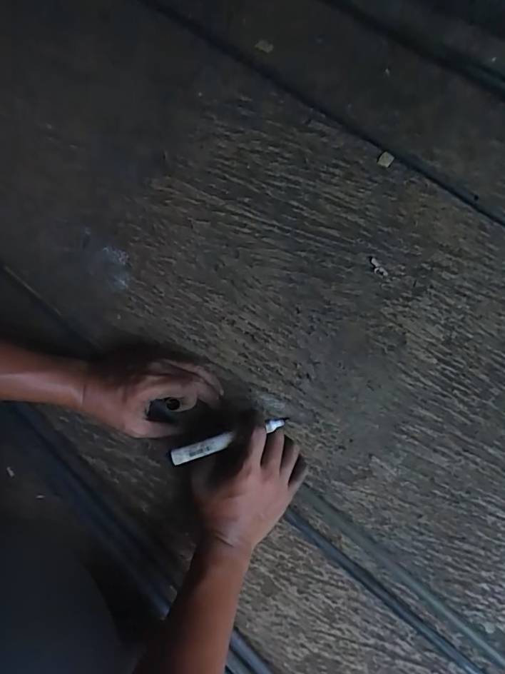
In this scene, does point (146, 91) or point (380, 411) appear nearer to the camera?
point (380, 411)

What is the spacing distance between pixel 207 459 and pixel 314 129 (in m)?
0.435

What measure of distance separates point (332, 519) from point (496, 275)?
34.2 centimetres

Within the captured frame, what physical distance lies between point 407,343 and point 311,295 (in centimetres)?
12.5

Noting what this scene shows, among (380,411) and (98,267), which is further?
(98,267)

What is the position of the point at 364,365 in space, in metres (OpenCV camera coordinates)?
(0.129, 0.032, 0.514)

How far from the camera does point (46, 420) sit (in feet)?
1.670

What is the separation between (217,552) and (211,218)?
379 mm

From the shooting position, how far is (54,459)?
48.5 cm

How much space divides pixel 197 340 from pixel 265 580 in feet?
0.874

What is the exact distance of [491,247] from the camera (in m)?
0.542

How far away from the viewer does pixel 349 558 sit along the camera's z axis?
46.4 centimetres

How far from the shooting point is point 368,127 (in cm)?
57.6

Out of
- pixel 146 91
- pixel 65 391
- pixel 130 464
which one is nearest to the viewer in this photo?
pixel 65 391

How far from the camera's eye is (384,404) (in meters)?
0.502

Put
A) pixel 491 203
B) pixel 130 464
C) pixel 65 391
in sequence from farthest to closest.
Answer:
pixel 491 203 → pixel 130 464 → pixel 65 391

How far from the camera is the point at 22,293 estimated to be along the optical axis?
21.57 inches

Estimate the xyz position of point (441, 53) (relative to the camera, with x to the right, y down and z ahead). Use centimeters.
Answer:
(25.9, -38.8, 61.5)

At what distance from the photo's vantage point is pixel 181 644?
34.4cm

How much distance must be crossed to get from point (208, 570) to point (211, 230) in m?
0.378

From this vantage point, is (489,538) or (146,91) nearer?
(489,538)

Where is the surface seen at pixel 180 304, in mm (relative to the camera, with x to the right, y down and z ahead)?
(-87, -39, 539)

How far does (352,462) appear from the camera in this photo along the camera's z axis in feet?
1.603
